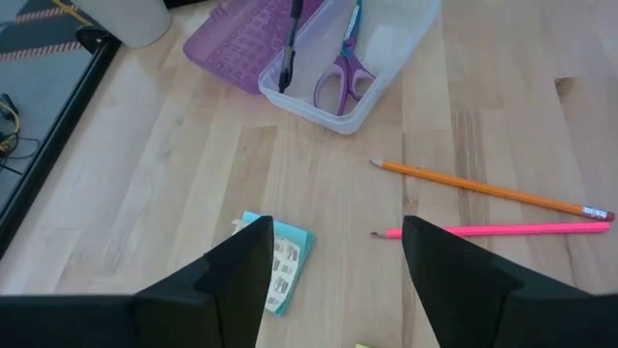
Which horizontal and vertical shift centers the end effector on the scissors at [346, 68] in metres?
Right by 0.029 m / up by 0.050 m.

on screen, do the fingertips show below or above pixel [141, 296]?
Above.

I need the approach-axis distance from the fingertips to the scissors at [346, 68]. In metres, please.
~0.288 m.

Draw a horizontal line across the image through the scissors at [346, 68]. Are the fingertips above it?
No.

